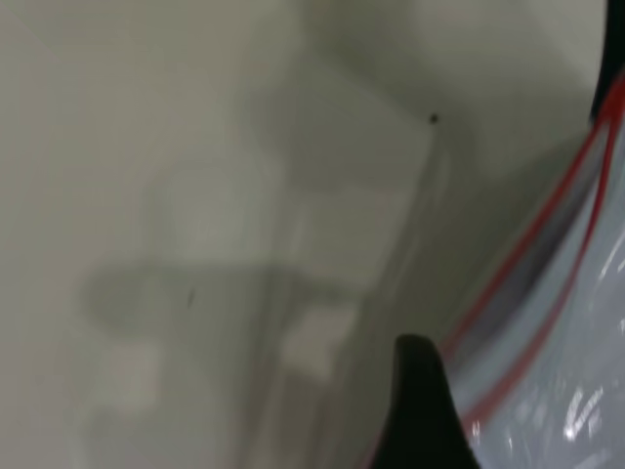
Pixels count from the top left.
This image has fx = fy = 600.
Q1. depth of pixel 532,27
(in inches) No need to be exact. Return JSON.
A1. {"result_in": 12}

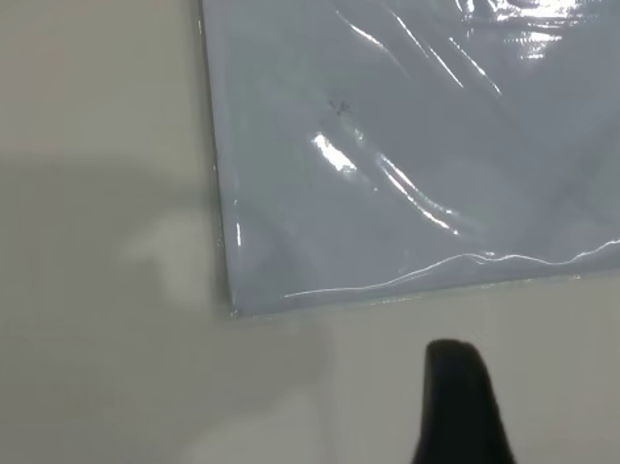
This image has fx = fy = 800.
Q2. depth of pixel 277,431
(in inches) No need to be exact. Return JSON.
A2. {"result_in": 13}

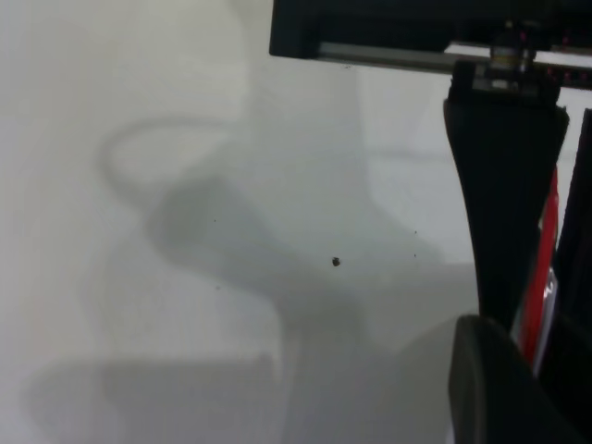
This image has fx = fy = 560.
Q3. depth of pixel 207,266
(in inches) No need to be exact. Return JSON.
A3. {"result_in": 10}

